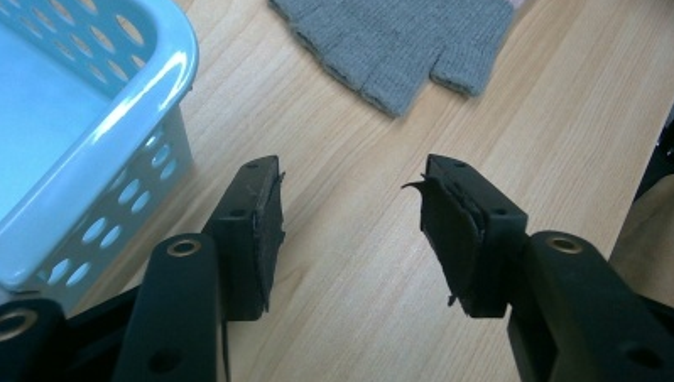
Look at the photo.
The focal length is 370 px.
**From where this photo was taken, how far away is pixel (304, 200)? Answer in a sentence.**
Its depth is about 16.2 cm.

**Point to a light-blue perforated basket, then give the depth in centimeters. Write "n/a" for anything that's not in the picture.**
(115, 124), 7.4 cm

**Please compute the straight-line distance between pixel (492, 21) and pixel (485, 278). Tell me briefly.**
Roughly 18.2 cm.

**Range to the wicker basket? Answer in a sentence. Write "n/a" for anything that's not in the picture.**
n/a

